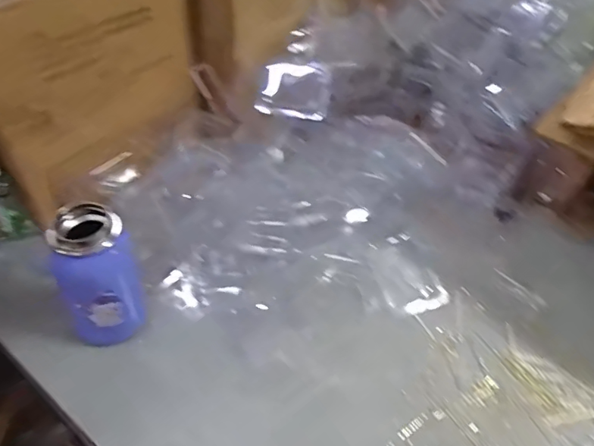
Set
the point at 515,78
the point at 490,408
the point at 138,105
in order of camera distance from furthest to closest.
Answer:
the point at 515,78 → the point at 138,105 → the point at 490,408

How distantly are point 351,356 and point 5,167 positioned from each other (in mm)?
437

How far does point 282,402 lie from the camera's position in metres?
0.48

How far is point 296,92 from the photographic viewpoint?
28.25 inches

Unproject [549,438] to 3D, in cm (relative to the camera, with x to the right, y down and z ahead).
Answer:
(23.6, 20.2, 47.0)

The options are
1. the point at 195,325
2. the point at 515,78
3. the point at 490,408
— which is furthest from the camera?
the point at 515,78

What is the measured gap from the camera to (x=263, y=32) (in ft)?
2.53

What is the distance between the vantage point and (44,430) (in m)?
0.74

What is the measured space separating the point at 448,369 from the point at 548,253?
22.5cm

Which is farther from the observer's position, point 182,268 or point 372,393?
point 182,268

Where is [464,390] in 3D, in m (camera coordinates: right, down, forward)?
(0.166, 0.166, 0.498)

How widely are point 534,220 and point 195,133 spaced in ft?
1.56

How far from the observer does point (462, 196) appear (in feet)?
2.29

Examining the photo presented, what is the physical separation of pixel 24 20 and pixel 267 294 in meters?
0.37

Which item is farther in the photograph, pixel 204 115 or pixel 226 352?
pixel 204 115

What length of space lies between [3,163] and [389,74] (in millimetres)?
532

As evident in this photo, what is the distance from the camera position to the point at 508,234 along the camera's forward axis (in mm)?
646

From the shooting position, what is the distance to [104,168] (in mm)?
657

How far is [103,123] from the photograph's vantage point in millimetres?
634

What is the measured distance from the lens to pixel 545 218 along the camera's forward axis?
689 mm

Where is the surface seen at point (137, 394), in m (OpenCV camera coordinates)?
(-0.157, 0.169, 0.495)

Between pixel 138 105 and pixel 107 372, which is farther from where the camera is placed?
pixel 138 105

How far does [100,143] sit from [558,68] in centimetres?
64.8
